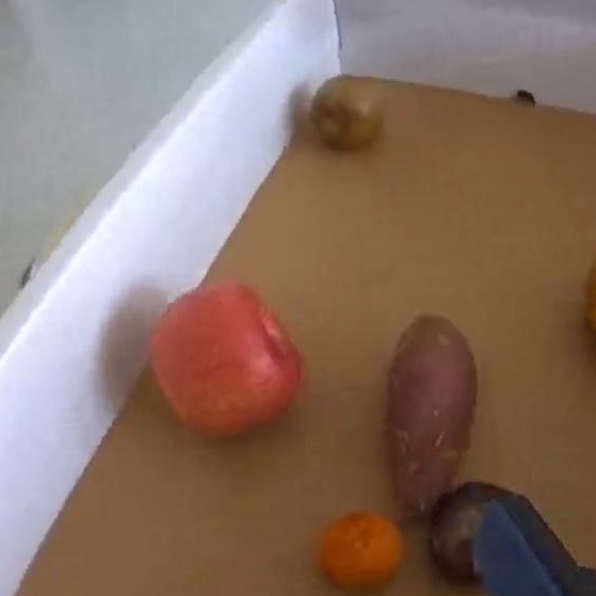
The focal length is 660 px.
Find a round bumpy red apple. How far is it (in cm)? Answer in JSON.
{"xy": [226, 365], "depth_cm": 26.1}
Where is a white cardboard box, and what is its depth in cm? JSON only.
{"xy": [31, 408], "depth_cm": 25.8}
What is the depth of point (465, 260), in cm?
34.4
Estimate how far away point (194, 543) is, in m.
0.275
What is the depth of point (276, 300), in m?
0.354
